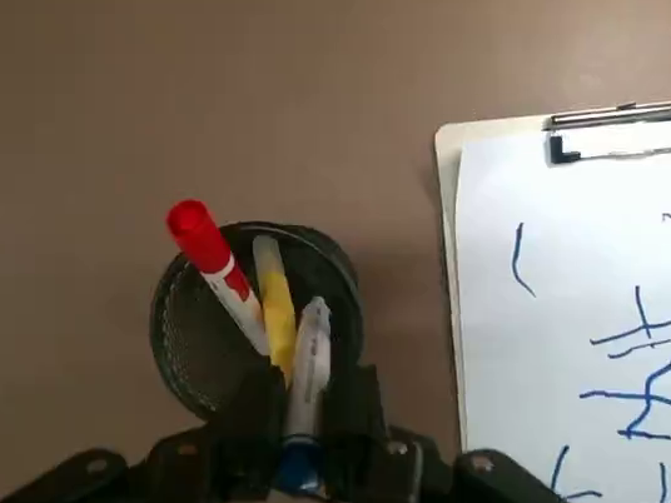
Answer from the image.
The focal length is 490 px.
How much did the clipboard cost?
I can't tell from the photo.

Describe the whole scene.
A round black mesh cup with markers in and over it sits on a plain brown surface. To the right is a clipboard holding white paper with blue handwritten strokes. Dark gripper parts show along the bottom edge.

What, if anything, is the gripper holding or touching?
It appears to be holding a white marker with a blue end.

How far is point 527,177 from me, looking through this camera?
27.8 cm

